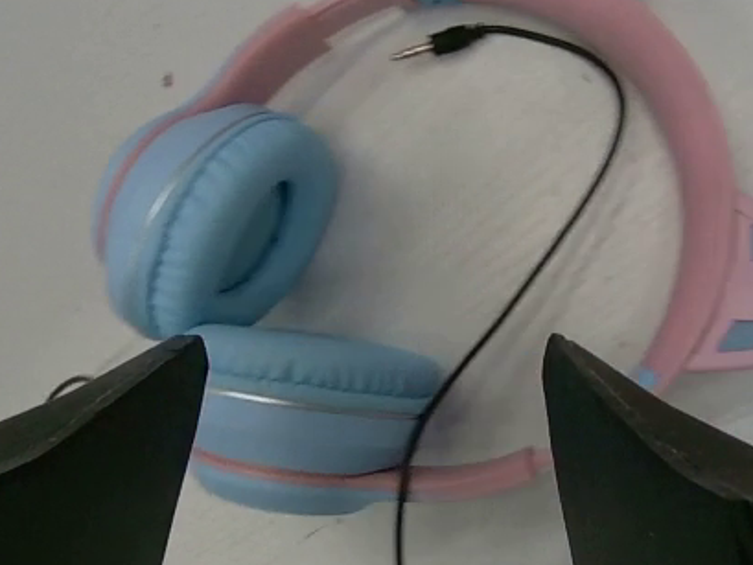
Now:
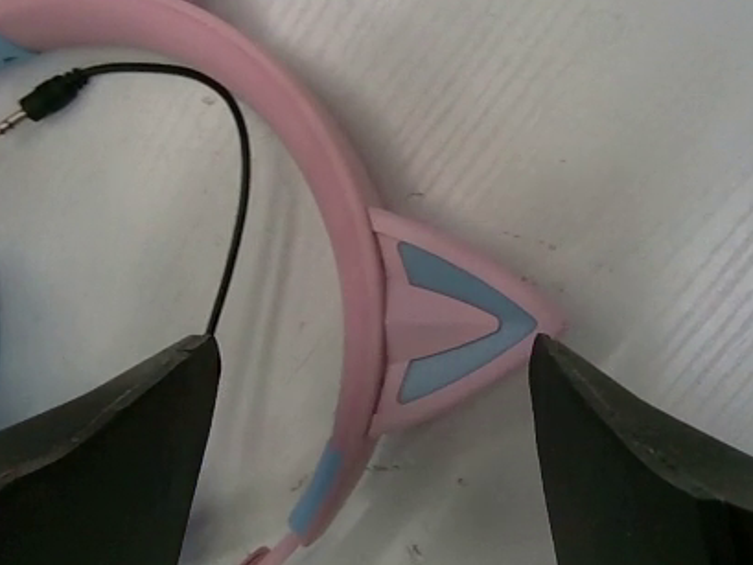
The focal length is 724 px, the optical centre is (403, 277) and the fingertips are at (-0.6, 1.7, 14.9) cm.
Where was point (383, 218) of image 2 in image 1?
[747, 201]
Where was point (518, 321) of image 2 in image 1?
out of view
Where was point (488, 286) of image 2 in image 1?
out of view
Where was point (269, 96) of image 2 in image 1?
[680, 84]
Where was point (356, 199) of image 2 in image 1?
[728, 181]
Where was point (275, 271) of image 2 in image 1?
[603, 229]
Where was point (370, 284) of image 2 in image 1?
[722, 249]
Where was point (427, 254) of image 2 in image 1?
out of view
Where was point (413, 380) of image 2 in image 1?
[734, 336]
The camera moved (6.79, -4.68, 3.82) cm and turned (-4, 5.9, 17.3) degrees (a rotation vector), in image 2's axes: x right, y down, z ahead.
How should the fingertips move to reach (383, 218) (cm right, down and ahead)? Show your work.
Match in image 1: (747, 201)
Lens distortion: small
Corrected for the turn = (747, 201) rotated by (4, -5.9, -17.3) degrees = (621, 68)
Parallax in x = 621 - 383 = 238 px
Pixels from centre = 621 - 403 = 218 px
Depth = (focal length * move right - pixels from centre * move ahead) / parallax = (724 * 6.79 - 218 * 3.82) / 238 = (4915.96 - 832.76) / 238 = 4083.2 / 238 = 17.2 cm
Right of the camera = (x - centre x) * depth / focal length = (383 - 403) * 17.2 / 724 = -0.5 cm
Down from the camera = (y - centre y) * depth / focal length = (218 - 277) * 17.2 / 724 = -1.4 cm
Offset = (right, down, depth) - fingertips = (-0.5, -1.4, 17.2) - (-0.6, 1.7, 14.9) = (0.1, -3.1, 2.3) cm
Would the fingertips close on that exact spot? no
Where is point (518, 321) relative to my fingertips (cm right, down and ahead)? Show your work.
Match in image 1: out of view, so can't triangulate
Depth by eye ~ 17.2 cm
Right of the camera = (x - centre x) * depth / focal length = (518 - 403) * 17.2 / 724 = 2.7 cm
Down from the camera = (y - centre y) * depth / focal length = (321 - 277) * 17.2 / 724 = 1.0 cm
Offset = (right, down, depth) - fingertips = (2.7, 1.0, 17.2) - (-0.6, 1.7, 14.9) = (3.3, -0.7, 2.3) cm
Would the fingertips close on that exact spot? no
